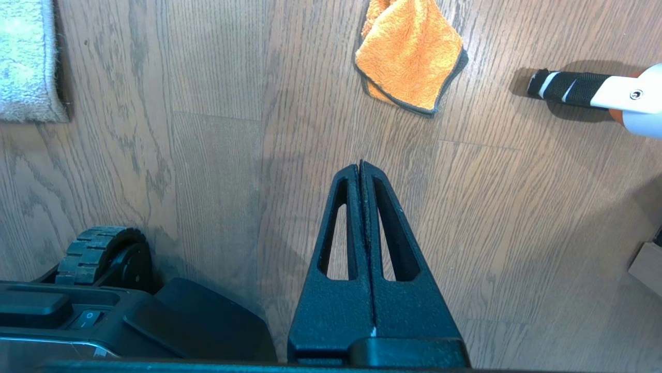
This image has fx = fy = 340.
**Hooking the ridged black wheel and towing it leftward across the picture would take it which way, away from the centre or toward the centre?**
away from the centre

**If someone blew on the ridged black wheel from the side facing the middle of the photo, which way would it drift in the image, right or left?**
left

